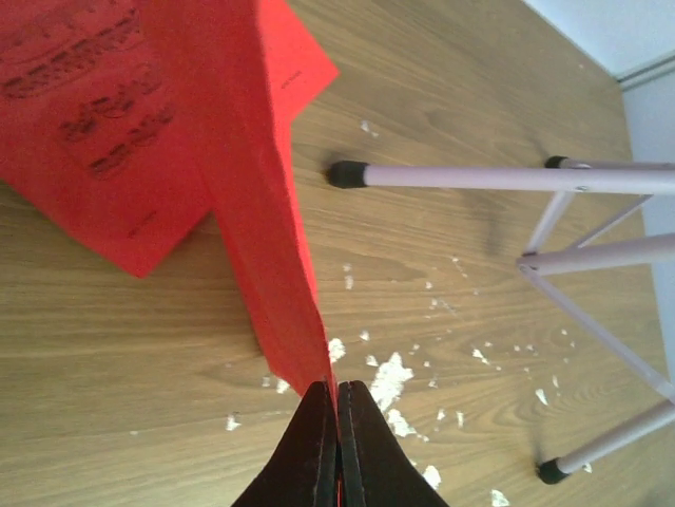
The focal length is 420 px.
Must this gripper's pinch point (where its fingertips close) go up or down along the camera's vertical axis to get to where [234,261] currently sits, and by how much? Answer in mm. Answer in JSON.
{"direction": "up", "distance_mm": 32}

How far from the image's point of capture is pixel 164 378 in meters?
0.21

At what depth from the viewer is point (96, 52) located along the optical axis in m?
0.21

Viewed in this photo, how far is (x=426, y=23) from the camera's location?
1.305 feet

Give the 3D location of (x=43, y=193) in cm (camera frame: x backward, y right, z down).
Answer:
(-18.7, -13.4, -2.9)

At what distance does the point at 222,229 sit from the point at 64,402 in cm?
10.9

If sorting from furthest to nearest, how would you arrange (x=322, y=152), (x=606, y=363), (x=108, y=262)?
1. (x=606, y=363)
2. (x=322, y=152)
3. (x=108, y=262)

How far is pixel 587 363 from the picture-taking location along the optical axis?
498mm

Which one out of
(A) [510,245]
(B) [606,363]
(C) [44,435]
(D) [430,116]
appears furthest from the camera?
(B) [606,363]

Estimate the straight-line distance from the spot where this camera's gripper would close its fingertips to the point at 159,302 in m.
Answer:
0.15

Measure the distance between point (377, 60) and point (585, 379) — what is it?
43.1 cm

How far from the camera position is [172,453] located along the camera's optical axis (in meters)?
0.21

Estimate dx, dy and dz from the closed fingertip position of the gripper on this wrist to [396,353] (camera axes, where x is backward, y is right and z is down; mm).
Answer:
(-213, 44, 37)

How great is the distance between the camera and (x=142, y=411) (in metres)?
0.20

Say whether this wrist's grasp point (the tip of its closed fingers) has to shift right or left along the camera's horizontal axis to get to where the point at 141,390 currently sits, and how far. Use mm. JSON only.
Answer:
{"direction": "left", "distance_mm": 96}

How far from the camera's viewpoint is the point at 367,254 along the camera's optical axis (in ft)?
1.00

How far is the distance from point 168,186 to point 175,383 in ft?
0.34

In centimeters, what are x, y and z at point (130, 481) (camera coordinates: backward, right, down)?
(-19.3, -9.7, 10.5)

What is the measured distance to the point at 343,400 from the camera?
8.0 cm

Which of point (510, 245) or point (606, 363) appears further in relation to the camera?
point (606, 363)

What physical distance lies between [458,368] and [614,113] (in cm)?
61.6

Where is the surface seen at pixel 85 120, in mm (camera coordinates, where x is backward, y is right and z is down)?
(-201, -123, -67)

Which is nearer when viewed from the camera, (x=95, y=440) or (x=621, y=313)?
(x=95, y=440)

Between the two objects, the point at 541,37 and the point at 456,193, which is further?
the point at 541,37

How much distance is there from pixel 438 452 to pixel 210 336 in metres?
0.21

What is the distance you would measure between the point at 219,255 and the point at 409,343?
16.2 cm

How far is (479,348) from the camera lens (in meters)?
0.37
